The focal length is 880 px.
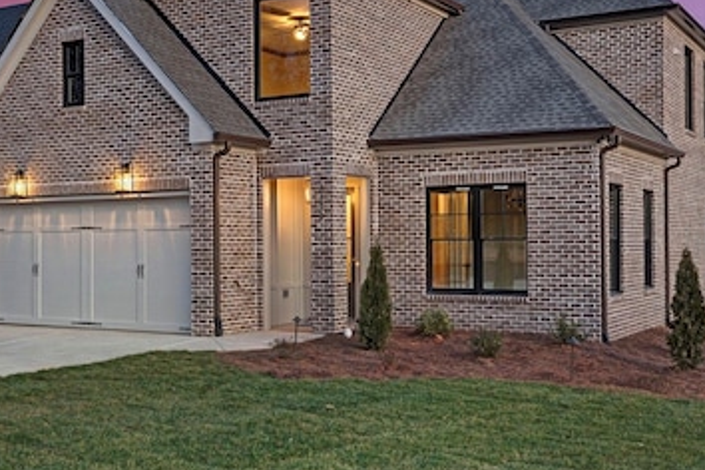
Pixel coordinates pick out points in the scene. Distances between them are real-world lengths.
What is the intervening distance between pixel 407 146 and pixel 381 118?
946 millimetres

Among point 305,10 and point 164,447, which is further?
point 305,10

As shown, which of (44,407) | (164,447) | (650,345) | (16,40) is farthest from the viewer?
(16,40)

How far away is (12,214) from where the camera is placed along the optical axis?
652 inches

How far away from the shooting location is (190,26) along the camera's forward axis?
15668mm

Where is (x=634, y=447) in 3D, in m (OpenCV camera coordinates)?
(2.19, 1.65, 6.92)

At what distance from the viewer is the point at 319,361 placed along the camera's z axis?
1121 cm

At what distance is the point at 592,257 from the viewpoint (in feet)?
43.9

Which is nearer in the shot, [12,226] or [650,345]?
[650,345]

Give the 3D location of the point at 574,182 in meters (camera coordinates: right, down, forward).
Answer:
(3.38, -0.80, 13.52)

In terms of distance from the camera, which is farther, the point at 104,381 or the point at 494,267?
the point at 494,267

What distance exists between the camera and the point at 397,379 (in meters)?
10.2

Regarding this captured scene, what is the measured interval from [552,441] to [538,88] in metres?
8.60

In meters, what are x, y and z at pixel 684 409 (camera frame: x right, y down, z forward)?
(3.16, 1.66, 8.49)

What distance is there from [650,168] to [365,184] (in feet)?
16.9

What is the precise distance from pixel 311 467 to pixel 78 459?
1.70 m

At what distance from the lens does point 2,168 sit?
53.5 ft

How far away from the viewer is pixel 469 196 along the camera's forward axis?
1447 centimetres

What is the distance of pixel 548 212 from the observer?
1371 centimetres

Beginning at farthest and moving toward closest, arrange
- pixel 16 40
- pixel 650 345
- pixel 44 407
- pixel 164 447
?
pixel 16 40, pixel 650 345, pixel 44 407, pixel 164 447

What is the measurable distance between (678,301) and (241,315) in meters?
6.77

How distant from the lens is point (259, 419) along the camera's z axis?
25.6ft

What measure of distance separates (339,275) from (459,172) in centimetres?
256
